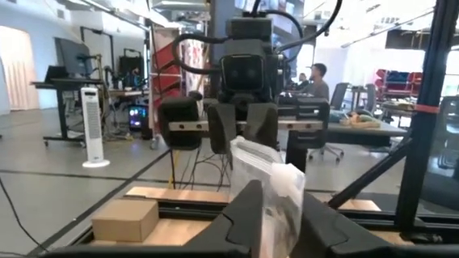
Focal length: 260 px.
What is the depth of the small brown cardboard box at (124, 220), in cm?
55.2
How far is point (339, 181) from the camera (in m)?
3.05
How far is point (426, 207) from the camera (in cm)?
176.6
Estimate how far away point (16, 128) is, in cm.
481.8
